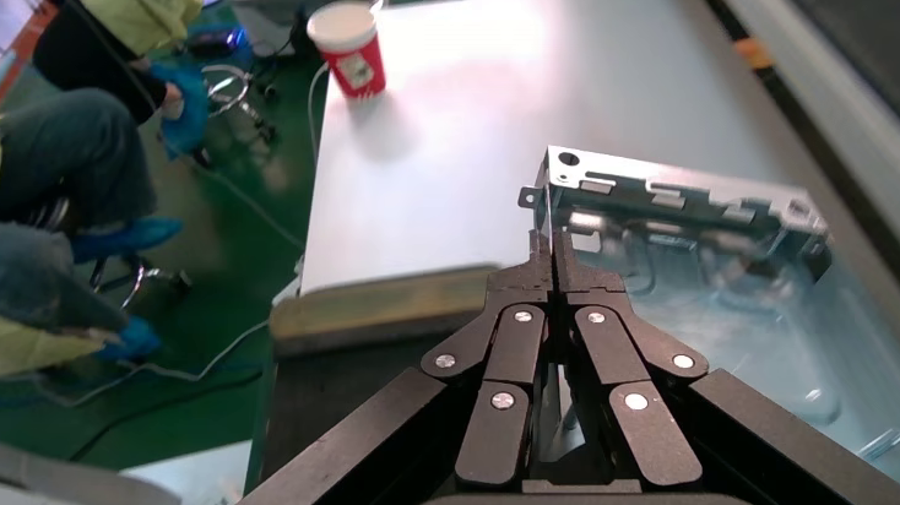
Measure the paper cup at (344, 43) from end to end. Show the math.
True size ≈ 11.8 cm
Opposite edges: (336, 3), (355, 97)
Size in the image = sqrt((355 - 336)^2 + (97 - 3)^2) = 96 px
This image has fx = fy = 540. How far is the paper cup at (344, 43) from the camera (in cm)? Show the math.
Distance from the camera = focal length * true size / size in the image = 540 * 11.8 / 96 = 66.4 cm
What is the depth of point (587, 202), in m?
0.194
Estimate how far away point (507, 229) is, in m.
0.561
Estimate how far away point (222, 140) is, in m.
1.834
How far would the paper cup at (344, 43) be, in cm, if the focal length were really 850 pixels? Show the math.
Distance from the camera = focal length * true size / size in the image = 850 * 11.8 / 96 = 104.5 cm
